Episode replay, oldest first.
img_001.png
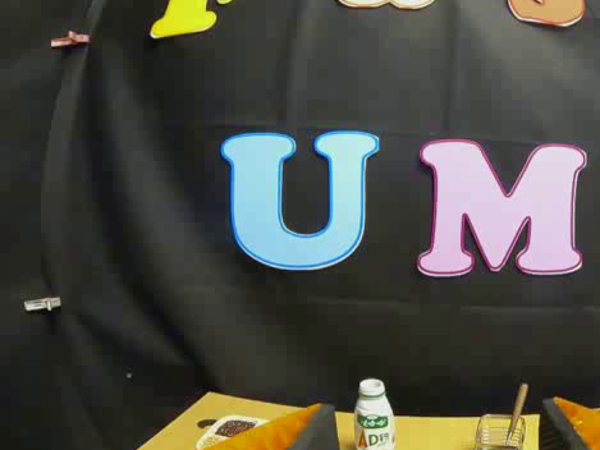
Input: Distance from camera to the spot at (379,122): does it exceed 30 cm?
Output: yes
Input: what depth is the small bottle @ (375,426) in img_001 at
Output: around 54.5 cm
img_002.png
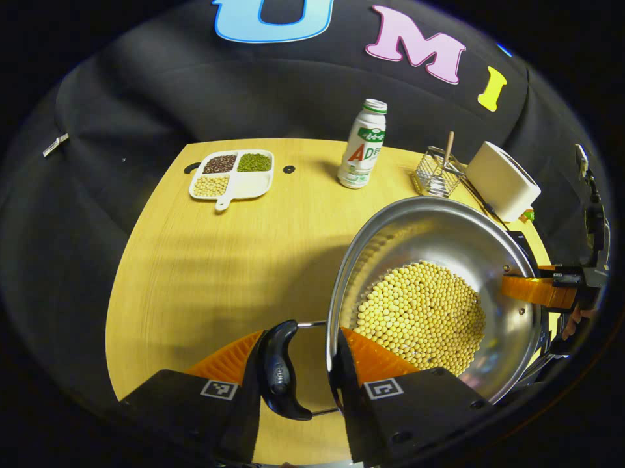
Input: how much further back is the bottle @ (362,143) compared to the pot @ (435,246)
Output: around 8.9 cm
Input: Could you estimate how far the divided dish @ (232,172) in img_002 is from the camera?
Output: around 36.0 cm
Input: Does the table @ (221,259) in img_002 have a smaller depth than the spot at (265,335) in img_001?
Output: yes
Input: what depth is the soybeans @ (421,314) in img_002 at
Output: around 18.5 cm
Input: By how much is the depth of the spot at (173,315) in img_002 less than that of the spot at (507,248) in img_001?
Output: 50.0 cm
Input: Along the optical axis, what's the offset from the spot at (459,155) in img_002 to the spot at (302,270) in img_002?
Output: around -30.3 cm
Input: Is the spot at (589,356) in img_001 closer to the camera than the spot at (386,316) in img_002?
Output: no
